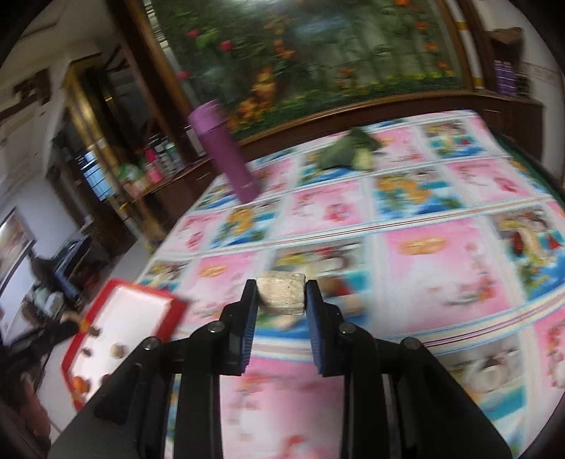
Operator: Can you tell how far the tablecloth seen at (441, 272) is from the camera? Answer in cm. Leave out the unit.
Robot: 16.6
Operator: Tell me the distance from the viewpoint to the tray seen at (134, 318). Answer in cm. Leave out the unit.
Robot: 28.6
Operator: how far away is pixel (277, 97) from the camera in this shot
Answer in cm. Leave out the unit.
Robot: 114.0
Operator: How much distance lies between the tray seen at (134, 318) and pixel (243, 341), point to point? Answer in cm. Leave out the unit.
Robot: 33.3
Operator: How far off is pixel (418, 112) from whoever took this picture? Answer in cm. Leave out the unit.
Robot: 86.9
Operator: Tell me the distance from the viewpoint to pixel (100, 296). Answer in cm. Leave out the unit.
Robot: 33.8
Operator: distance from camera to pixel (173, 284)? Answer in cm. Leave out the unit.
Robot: 34.0
